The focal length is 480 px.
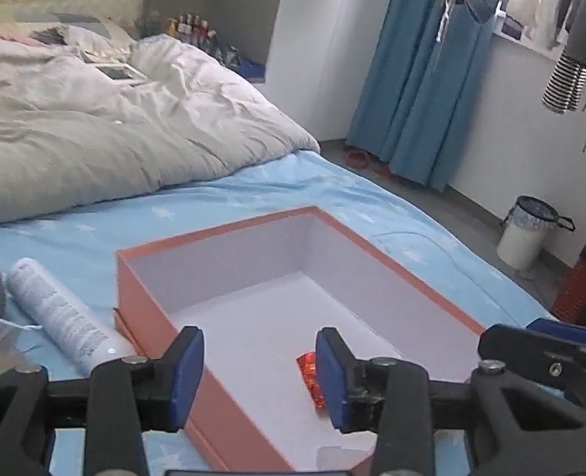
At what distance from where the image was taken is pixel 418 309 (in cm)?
59.8

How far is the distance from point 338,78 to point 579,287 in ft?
5.025

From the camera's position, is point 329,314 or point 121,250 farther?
point 329,314

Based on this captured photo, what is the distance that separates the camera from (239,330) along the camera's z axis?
621 mm

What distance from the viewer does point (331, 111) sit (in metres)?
2.496

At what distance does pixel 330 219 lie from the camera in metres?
0.685

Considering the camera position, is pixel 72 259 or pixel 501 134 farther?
pixel 501 134

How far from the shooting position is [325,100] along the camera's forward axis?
7.934ft

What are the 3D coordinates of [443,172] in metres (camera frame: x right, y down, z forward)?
(0.795, -0.341, 2.463)

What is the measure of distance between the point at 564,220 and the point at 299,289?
1.832 meters

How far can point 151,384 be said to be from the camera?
0.323 feet

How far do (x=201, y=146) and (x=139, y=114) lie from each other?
17.5 cm

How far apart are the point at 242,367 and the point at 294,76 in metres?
1.846

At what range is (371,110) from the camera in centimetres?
258.4

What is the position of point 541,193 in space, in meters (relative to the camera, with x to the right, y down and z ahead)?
(1.230, -0.209, 2.165)

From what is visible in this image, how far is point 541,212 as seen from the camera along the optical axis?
204.7 cm

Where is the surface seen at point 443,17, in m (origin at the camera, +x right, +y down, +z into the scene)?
(0.662, -0.945, 1.872)

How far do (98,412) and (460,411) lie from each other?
72mm

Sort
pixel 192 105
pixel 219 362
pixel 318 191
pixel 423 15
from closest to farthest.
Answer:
pixel 219 362 < pixel 318 191 < pixel 192 105 < pixel 423 15

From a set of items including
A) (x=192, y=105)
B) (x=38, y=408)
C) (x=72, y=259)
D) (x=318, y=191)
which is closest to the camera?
(x=38, y=408)

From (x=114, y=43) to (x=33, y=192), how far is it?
881 mm

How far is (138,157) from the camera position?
790 millimetres

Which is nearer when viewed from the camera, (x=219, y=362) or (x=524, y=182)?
(x=219, y=362)
